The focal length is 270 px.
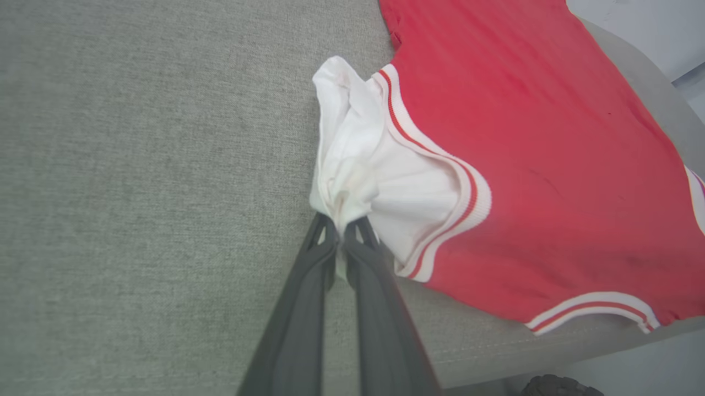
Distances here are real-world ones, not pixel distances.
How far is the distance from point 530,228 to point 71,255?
242 millimetres

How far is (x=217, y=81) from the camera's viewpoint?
0.504 ft

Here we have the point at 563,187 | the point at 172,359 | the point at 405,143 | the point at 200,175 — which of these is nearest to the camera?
the point at 172,359

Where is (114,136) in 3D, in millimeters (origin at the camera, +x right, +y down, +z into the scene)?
(-116, -26, 130)

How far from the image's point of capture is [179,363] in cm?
11.2

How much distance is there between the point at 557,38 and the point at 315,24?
0.280 metres

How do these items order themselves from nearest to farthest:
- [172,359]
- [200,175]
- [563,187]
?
[172,359]
[200,175]
[563,187]

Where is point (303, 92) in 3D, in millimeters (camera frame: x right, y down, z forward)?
(-29, -59, 166)

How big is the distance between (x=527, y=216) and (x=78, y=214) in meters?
0.242

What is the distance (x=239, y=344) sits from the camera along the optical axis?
0.120 metres

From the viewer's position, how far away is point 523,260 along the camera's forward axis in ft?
0.548

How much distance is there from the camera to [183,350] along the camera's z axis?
0.373 ft

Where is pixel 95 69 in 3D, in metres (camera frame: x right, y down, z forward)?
(-0.136, -0.065, 0.138)

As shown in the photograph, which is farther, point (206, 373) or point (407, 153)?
point (407, 153)

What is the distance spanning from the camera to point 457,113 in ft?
0.638

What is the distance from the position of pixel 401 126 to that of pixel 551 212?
120mm

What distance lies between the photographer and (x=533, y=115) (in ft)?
0.731

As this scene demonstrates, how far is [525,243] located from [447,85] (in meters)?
0.122

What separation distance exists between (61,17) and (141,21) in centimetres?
4.4

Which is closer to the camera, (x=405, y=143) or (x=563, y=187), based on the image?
(x=405, y=143)

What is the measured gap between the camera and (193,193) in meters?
0.131

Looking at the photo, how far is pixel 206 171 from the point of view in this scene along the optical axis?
13.6cm

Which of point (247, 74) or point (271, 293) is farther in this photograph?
point (247, 74)
